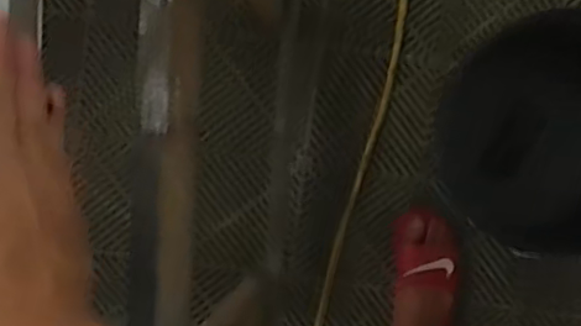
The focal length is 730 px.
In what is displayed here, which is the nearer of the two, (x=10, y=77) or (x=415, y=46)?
(x=10, y=77)

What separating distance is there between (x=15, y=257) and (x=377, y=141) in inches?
35.40

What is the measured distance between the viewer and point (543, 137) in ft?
3.500

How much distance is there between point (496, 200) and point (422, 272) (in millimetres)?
163

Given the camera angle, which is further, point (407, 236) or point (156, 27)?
point (407, 236)

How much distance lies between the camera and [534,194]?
1.097m

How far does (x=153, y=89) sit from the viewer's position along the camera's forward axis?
43.0 centimetres

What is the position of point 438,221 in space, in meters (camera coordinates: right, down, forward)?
(0.235, 0.093, 1.152)

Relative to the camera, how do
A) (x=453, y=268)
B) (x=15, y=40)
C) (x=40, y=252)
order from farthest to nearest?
(x=453, y=268) > (x=15, y=40) > (x=40, y=252)

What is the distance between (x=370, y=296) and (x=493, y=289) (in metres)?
0.203

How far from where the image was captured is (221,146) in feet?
3.972

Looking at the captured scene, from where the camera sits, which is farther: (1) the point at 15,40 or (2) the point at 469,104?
(2) the point at 469,104

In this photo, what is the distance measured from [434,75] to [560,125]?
23.3 cm

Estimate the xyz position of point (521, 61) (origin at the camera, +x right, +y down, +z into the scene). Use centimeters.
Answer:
(34.1, -15.2, 107.2)

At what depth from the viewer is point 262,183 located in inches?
47.34

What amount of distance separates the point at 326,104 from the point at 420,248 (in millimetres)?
282

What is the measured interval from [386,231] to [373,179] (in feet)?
0.287

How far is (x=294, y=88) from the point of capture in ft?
4.021

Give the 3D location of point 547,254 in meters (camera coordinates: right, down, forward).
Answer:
(0.410, 0.146, 1.136)

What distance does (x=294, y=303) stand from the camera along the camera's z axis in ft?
4.006

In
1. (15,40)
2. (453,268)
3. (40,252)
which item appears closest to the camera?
(40,252)

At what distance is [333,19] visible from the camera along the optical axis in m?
1.216

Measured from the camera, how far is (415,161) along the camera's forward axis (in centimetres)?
118.7
